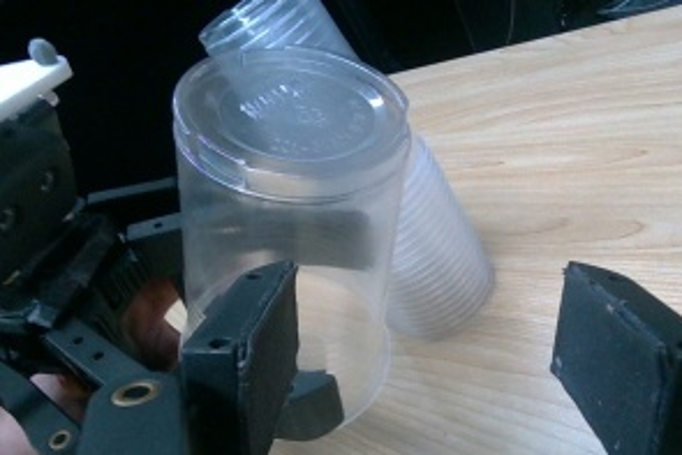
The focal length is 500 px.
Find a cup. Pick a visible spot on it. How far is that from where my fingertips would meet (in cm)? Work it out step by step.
Where the fingertips would meet: at (418, 305), depth ≈ 11.2 cm
Cup: at (292, 130), depth ≈ 10.4 cm
Ahead = object depth − fingertip depth = 10.4 − 11.2 = -0.8 cm
Right of the fingertips ≈ -2.7 cm
Down from the fingertips ≈ -3.7 cm
Distance = √(ahead² + right² + down²) = √((-0.8)² + (-2.7)² + (-3.7)²) = 4.6 cm
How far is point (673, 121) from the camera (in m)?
0.307
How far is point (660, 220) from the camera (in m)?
0.259
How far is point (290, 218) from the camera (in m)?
0.103
